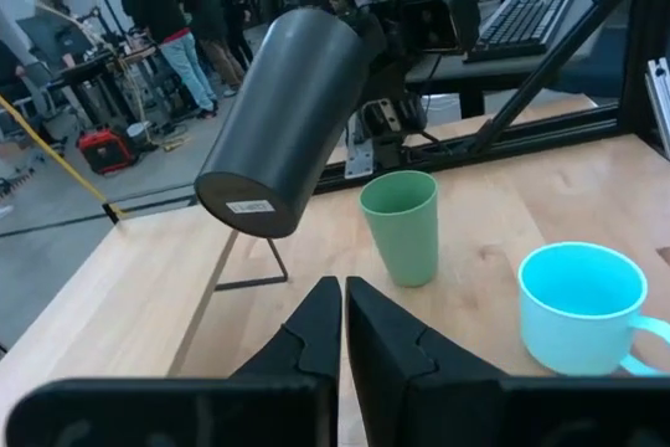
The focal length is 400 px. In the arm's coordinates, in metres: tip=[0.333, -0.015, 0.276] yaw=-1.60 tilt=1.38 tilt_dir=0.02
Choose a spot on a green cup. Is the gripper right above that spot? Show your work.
Green cup: pixel (397, 196)
Where the gripper would land: below the image
Offset right in the image ≈ 0.054 m
Offset up in the image ≈ 0.344 m
Image right, in the arm's axes = (cos(yaw), sin(yaw)) = (cos(-1.60), sin(-1.60)) = (-0.029, -1.000)
Image up, in the arm's axes = (-sin(yaw), cos(yaw)) = (1.000, -0.029)
Move = offset right · image right + offset up · image up = 0.054 · (-0.029, -1.000) + 0.344 · (1.000, -0.029) = (0.342, -0.064) m
Target = tip + move = (0.333, -0.015) + (0.342, -0.064) = (0.675, -0.079) m
Distance to move = √(0.342² + (-0.064)²) = 0.348 m
Lined up (within 0.02 m)? 0.348 ≥ 0.02, so no
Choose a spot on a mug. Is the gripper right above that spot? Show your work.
Mug: pixel (582, 283)
Where the gripper would land: below the image
Offset right in the image ≈ 0.183 m
Offset up in the image ≈ 0.193 m
Image right, in the arm's axes = (cos(yaw), sin(yaw)) = (cos(-1.60), sin(-1.60)) = (-0.029, -1.000)
Image up, in the arm's axes = (-sin(yaw), cos(yaw)) = (1.000, -0.029)
Move = offset right · image right + offset up · image up = 0.183 · (-0.029, -1.000) + 0.193 · (1.000, -0.029) = (0.188, -0.189) m
Target = tip + move = (0.333, -0.015) + (0.188, -0.189) = (0.521, -0.204) m
Distance to move = √(0.188² + (-0.189)²) = 0.267 m
Lined up (within 0.02 m)? 0.267 ≥ 0.02, so no
